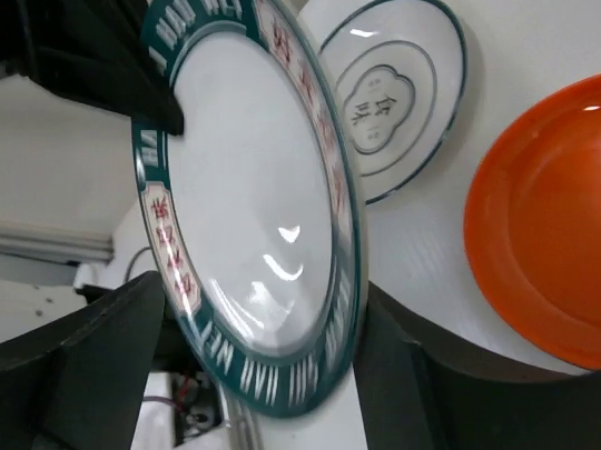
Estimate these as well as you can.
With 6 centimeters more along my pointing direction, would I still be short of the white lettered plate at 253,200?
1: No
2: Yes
1
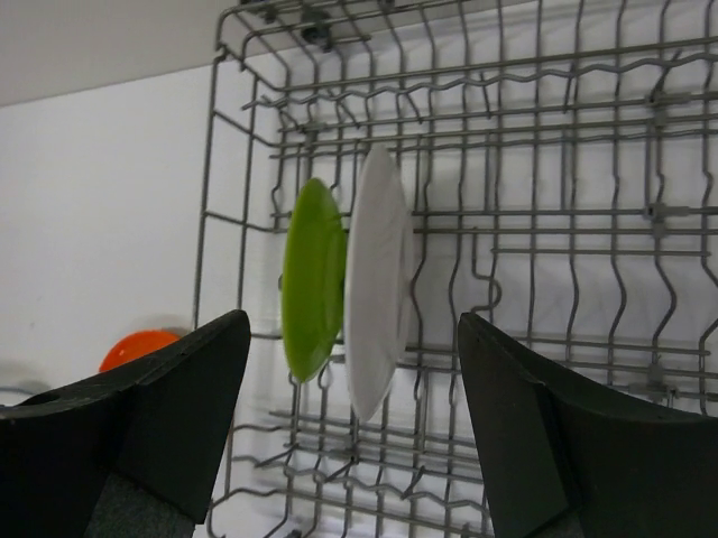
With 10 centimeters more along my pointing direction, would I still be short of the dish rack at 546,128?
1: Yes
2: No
1
